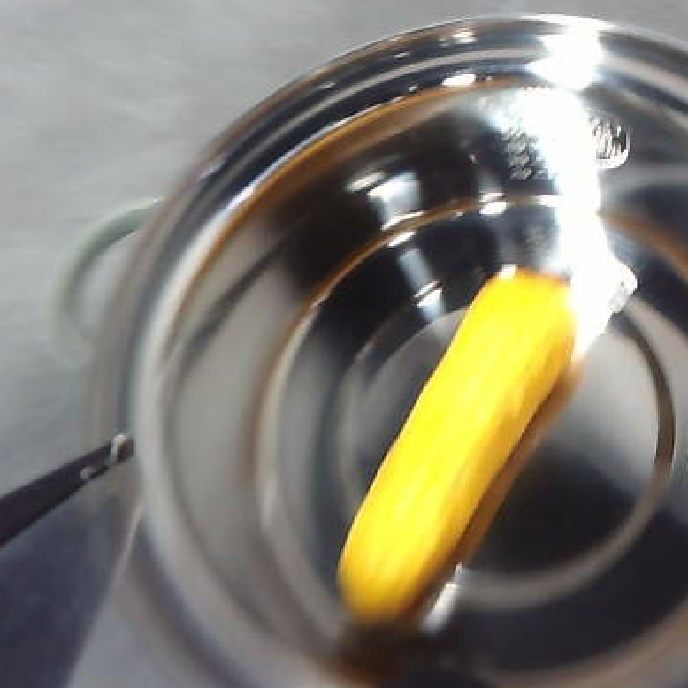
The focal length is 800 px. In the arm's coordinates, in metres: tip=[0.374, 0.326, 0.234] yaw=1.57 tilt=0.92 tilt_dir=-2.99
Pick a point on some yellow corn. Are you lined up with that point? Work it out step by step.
Yellow corn: pixel (462, 434)
Where the gripper would land if lowered straight down: (512, 629)
Offset right in the image ~ -0.009 m
Offset up in the image ~ 0.050 m
Image right, in the arm's axes = (cos(yaw), sin(yaw)) = (cos(1.57), sin(1.57)) = (0.001, 1.000)
Image up, in the arm's axes = (-sin(yaw), cos(yaw)) = (-1.000, 0.001)
Move = offset right * image right + offset up * image up = -0.009 * (0.001, 1.000) + 0.050 * (-1.000, 0.001) = (-0.050, -0.009) m
Target = tip + move = (0.374, 0.326) + (-0.050, -0.009) = (0.324, 0.317) m
Length of the move = sqrt((-0.050)**2 + (-0.009)**2) = 0.051 m
Lined up (within 0.02 m)? 0.051 >= 0.02, so no
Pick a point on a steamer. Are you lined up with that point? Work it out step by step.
Steamer: pixel (198, 237)
Where the gripper would land if lowered straight down: (512, 629)
Offset right in the image ~ -0.102 m
Offset up in the image ~ 0.123 m
Image right, in the arm's axes = (cos(yaw), sin(yaw)) = (cos(1.57), sin(1.57)) = (0.001, 1.000)
Image up, in the arm's axes = (-sin(yaw), cos(yaw)) = (-1.000, 0.001)
Move = offset right * image right + offset up * image up = -0.102 * (0.001, 1.000) + 0.123 * (-1.000, 0.001) = (-0.123, -0.102) m
Target = tip + move = (0.374, 0.326) + (-0.123, -0.102) = (0.251, 0.224) m
Length of the move = sqrt((-0.123)**2 + (-0.102)**2) = 0.160 m
Lined up (within 0.02 m)? 0.160 >= 0.02, so no
